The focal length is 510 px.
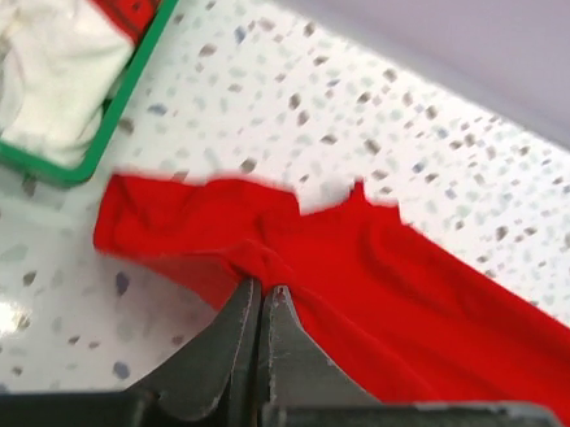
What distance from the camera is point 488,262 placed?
0.647 m

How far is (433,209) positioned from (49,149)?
44.2 centimetres

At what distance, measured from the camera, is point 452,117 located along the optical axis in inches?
28.13

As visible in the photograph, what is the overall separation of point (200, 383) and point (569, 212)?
81.0cm

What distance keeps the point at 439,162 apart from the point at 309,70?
0.693 feet

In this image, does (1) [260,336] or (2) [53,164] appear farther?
(2) [53,164]

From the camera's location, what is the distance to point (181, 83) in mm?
543

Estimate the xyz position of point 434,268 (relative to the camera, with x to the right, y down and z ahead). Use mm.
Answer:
(147, 54, 497)

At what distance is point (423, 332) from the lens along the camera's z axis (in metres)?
0.465

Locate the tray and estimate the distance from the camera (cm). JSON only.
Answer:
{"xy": [169, 0], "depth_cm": 50.5}

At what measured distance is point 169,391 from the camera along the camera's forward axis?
7.3 centimetres

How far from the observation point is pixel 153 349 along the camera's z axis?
0.440 m

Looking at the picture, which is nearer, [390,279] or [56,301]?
[56,301]

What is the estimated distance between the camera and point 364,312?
452mm

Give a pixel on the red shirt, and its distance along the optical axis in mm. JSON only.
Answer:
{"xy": [413, 295], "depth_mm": 479}

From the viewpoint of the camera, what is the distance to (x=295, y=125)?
0.590m

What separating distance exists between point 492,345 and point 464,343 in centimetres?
3.0

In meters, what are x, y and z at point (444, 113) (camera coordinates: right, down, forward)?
(0.226, -0.141, 0.710)

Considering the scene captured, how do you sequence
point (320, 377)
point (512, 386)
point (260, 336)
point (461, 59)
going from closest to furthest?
point (320, 377) < point (260, 336) < point (512, 386) < point (461, 59)
